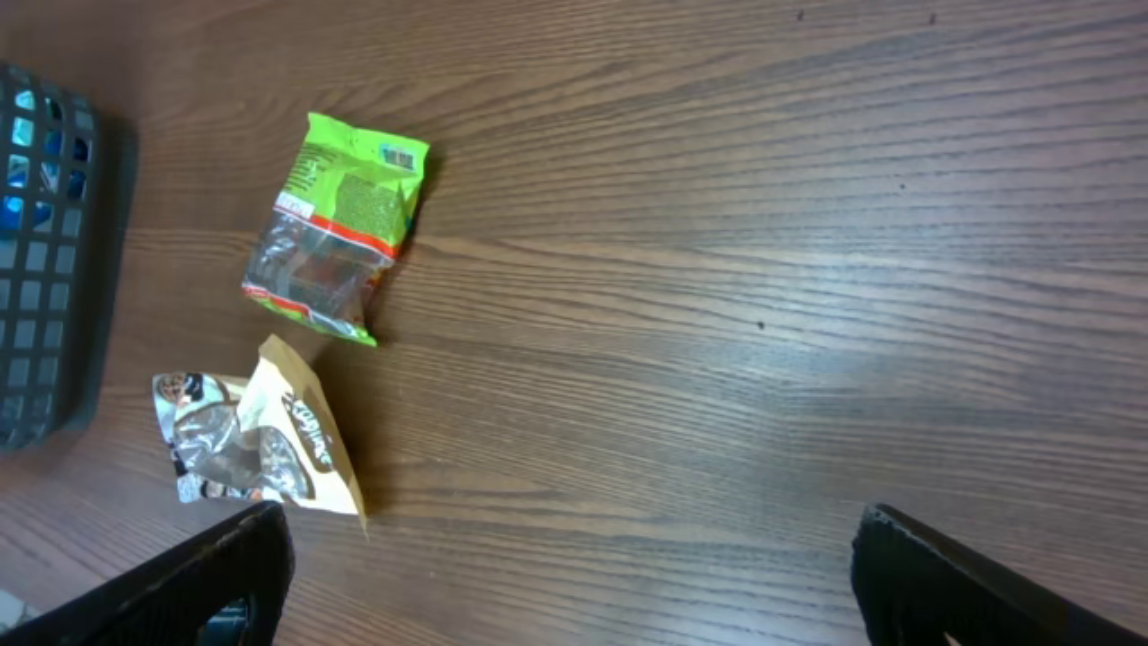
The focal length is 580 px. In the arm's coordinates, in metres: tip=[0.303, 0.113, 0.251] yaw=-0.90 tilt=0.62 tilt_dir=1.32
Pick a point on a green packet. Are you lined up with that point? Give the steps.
Green packet: pixel (329, 244)
Spot straight below the gripper: (751, 402)
Offset right in the image ≈ -0.302 m
Offset up in the image ≈ 0.108 m
Image right, in the arm's axes = (cos(yaw), sin(yaw)) = (cos(-0.90), sin(-0.90)) = (0.622, -0.783)
Image up, in the arm's axes = (-sin(yaw), cos(yaw)) = (0.783, 0.622)
Move = offset right × image right + offset up × image up = -0.302 × (0.622, -0.783) + 0.108 × (0.783, 0.622) = (-0.103, 0.304) m
Goal = tip + move = (0.303, 0.113) + (-0.103, 0.304) = (0.200, 0.417) m
Length of the move = √((-0.103)² + 0.304²) = 0.321 m
Lined up (within 0.02 m)? 0.321 ≥ 0.02, so no
